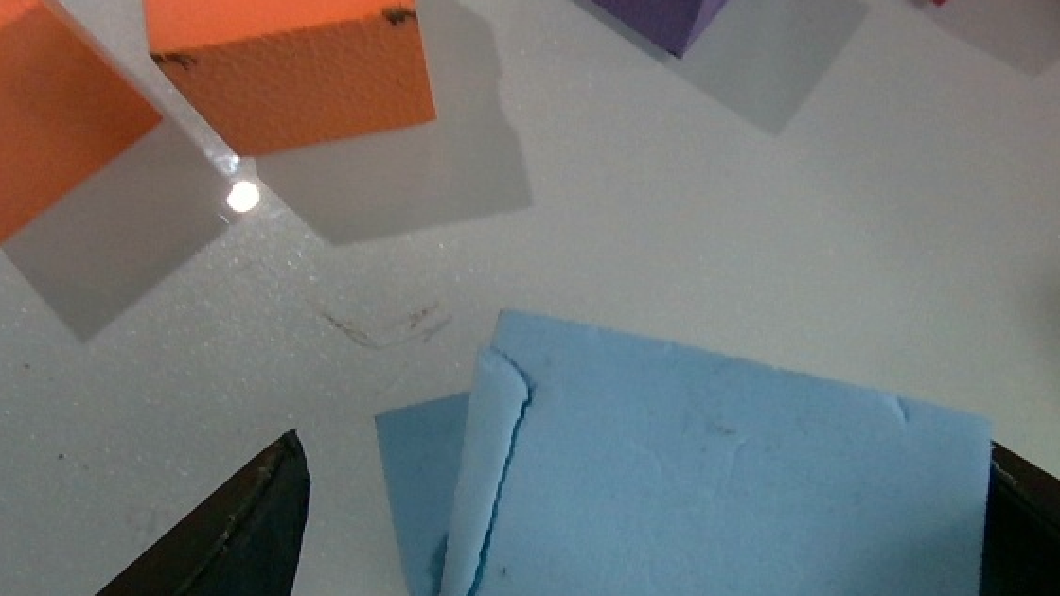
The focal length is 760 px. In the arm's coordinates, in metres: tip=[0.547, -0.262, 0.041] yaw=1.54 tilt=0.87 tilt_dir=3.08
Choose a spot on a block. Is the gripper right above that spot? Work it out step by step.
Block: at (282, 19)
Spot straight below the gripper: (594, 425)
Error right in the picture ≈ -0.061 m
Error up in the picture ≈ 0.091 m
Picture right, in the arm's axes = (cos(yaw), sin(yaw)) = (cos(1.54), sin(1.54)) = (0.031, 1.000)
Picture up, in the arm's axes = (-sin(yaw), cos(yaw)) = (-1.000, 0.031)
Move = error right · picture right + error up · picture up = -0.061 · (0.031, 1.000) + 0.091 · (-1.000, 0.031) = (-0.093, -0.058) m
Goal = tip + move = (0.547, -0.262) + (-0.093, -0.058) = (0.454, -0.320) m
Distance to move = √((-0.093)² + (-0.058)²) = 0.110 m
Lined up (within 0.02 m)? 0.110 ≥ 0.02, so no
